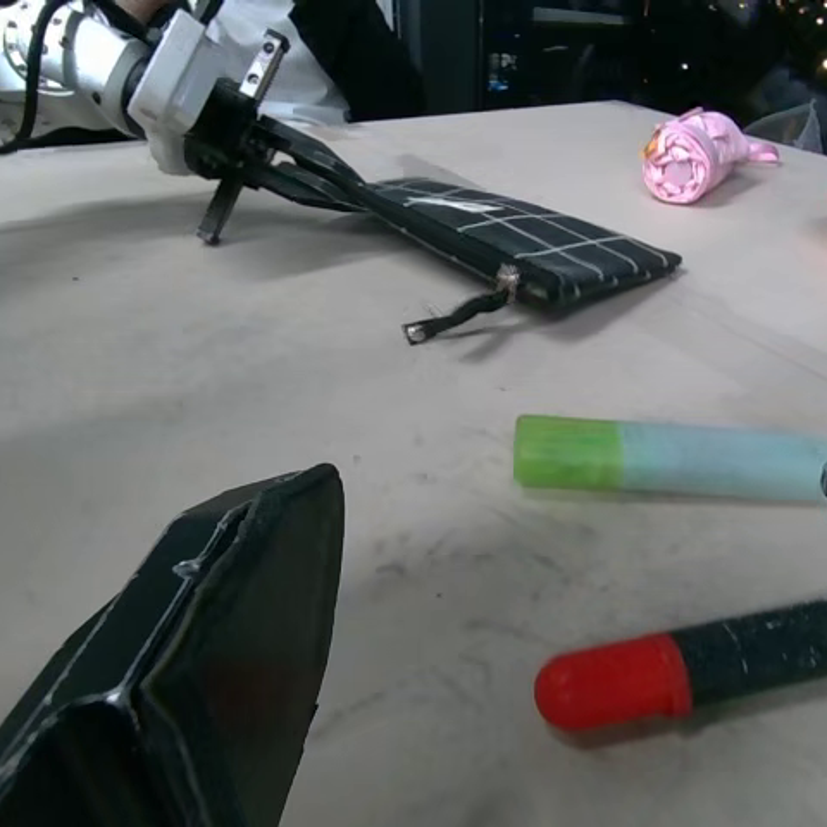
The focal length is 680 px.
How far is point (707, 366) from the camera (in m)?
0.300
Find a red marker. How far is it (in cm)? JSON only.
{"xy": [672, 672], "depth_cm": 15.5}
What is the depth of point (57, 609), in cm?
17.6
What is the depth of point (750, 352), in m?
0.313
